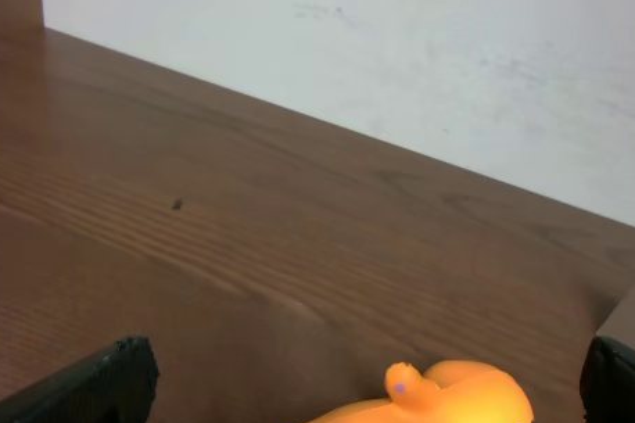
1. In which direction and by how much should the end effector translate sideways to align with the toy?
Right by 4.6 centimeters.
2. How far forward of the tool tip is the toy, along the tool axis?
~7.6 centimeters.
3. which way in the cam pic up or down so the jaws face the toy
Down.
